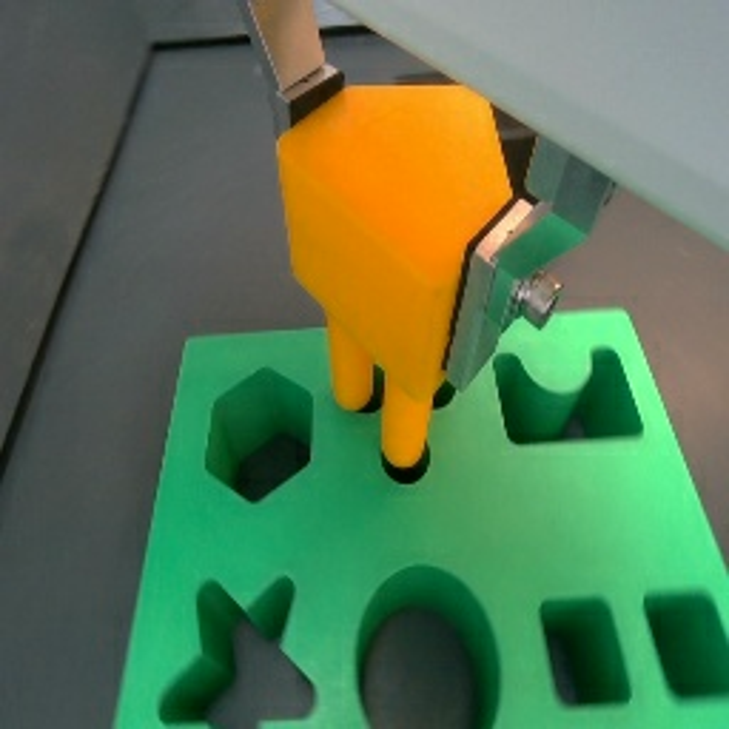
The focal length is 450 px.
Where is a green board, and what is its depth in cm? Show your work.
Location: (556, 519)
Endpoints: (155, 521), (704, 521)
Apparent size = 704 - 155 = 549 px
Physical size: about 22.5 cm
Depth = focal length * physical size / apparent size = 450 * 22.5 / 549 = 18.4 cm
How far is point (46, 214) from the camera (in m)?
0.32
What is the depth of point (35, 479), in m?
0.25
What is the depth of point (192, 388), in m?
0.22
